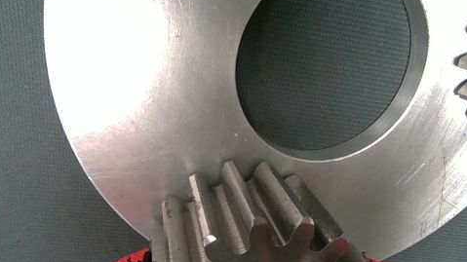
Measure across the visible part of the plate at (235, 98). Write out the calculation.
Real size ≈ 10.2 cm
Edges: (54, 98), (459, 98)
Size in pixels = 459 - 54 = 405 px
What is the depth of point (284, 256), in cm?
7.8
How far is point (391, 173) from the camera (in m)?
0.106
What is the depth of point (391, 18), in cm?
9.6
